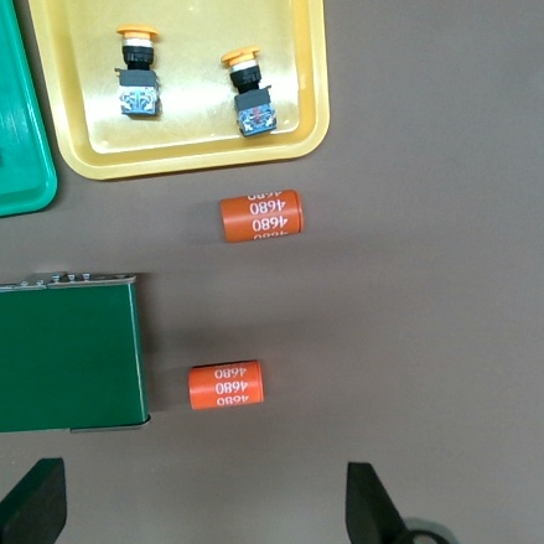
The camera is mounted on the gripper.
fingertip-to-yellow tray at column 105, row 145 distance (cm) = 41.3
the orange cylinder at column 265, row 216 approach depth from the fingertips (cm) = 33.0
EE vertical move in image to aim at the orange cylinder at column 265, row 216 = up
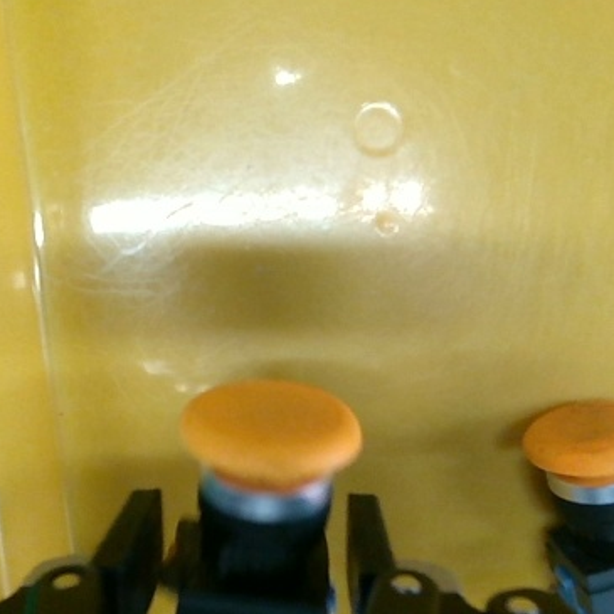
fingertip-to-yellow tray at column 466, row 160 distance (cm) = 12.4
EE vertical move in image to aim at the yellow-capped button at column 268, row 434 = up
